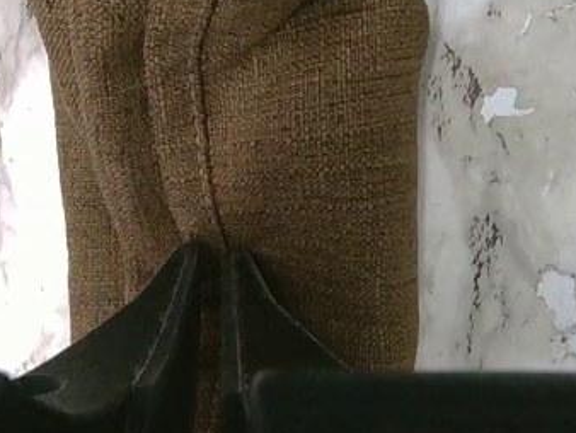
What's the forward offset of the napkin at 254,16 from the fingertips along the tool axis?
Counting only the direction the gripper points, the napkin at 254,16 is ahead of the jaw tips by 22mm.
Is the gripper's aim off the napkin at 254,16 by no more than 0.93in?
no
